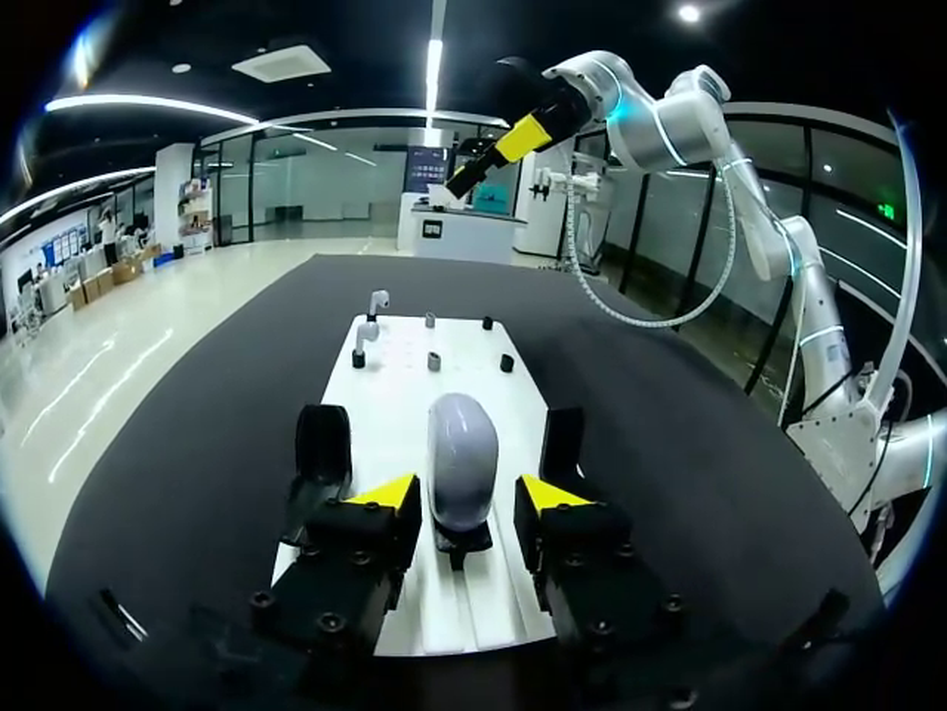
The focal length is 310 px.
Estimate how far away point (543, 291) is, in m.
0.527
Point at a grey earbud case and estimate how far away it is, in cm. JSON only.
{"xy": [463, 461], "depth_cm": 9.3}
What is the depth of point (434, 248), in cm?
232.2
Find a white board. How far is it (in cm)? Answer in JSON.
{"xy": [446, 599], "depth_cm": 9.6}
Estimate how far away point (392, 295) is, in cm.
40.5
